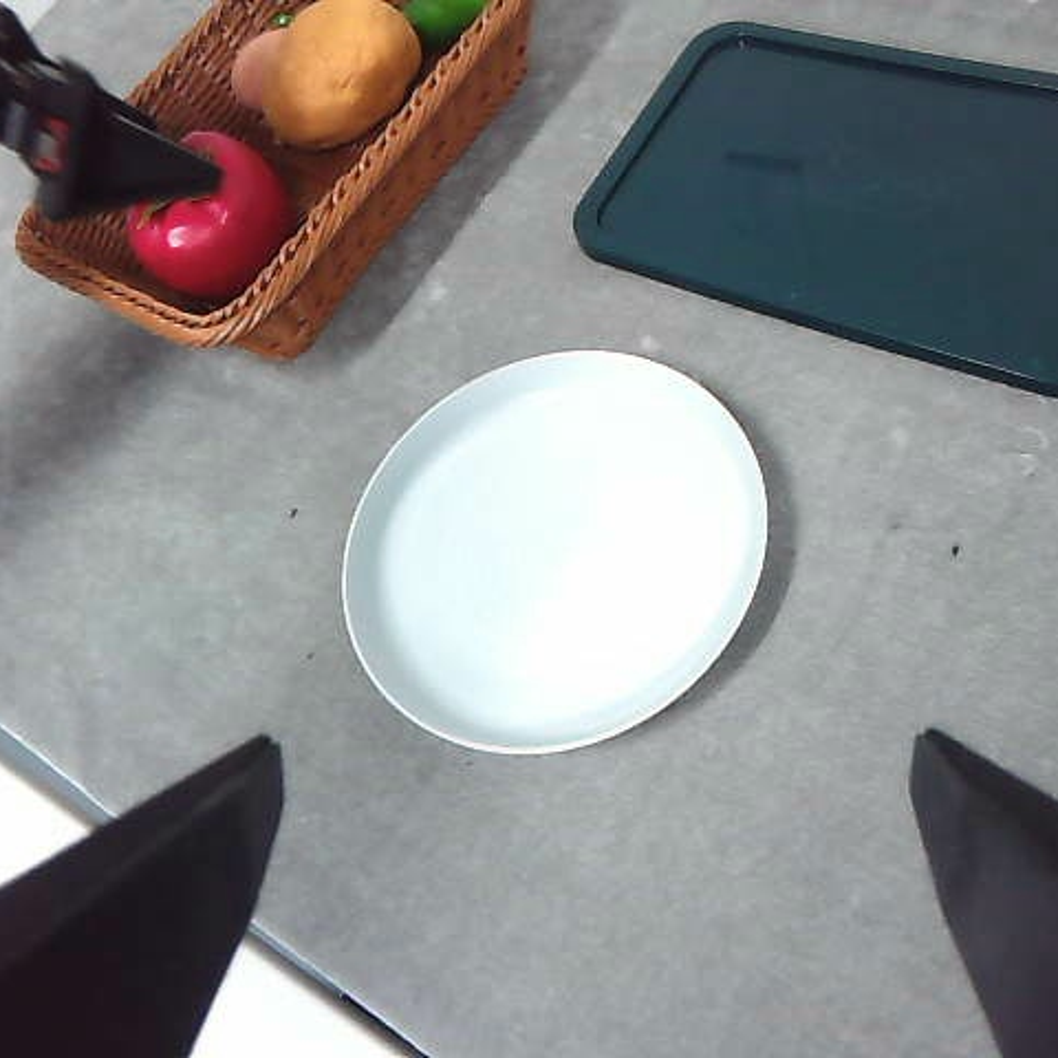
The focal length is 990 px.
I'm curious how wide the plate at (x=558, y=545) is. roughly 18.5 centimeters
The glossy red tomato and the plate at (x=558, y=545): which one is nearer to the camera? the plate
